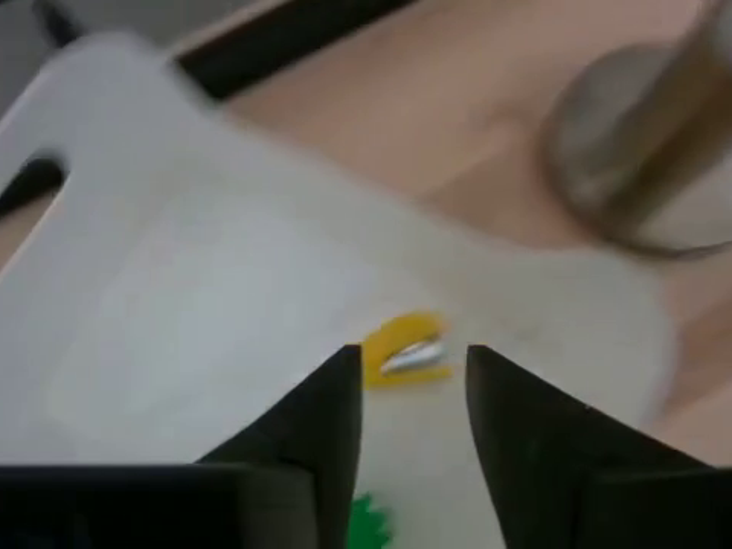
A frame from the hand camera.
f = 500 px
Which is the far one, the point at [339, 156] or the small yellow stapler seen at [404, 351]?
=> The point at [339, 156]
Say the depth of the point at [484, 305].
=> 202 mm
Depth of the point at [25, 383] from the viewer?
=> 192 mm
